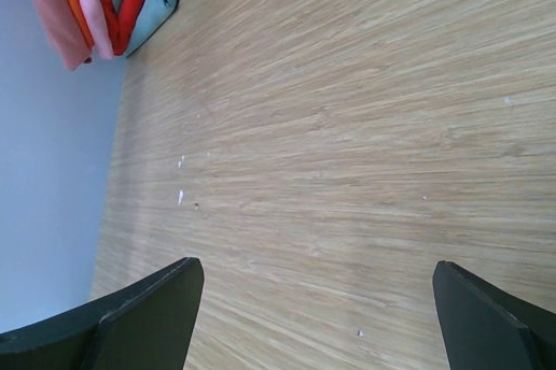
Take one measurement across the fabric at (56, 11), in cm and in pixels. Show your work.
Actual size ≈ 4.1 cm
Edge pixels: (41, 19), (69, 6)
Apparent size = sqrt((69 - 41)^2 + (19 - 6)^2) = 31 px
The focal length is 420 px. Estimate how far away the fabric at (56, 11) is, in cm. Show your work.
Depth = focal length * actual size / apparent size = 420 * 4.1 / 31 = 55.5 cm
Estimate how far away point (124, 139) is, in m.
0.672
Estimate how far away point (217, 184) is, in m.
0.395
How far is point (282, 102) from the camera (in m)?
0.325
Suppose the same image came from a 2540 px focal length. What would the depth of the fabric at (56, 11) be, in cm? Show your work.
Depth = focal length * actual size / apparent size = 2540 * 4.1 / 31 = 335.9 cm
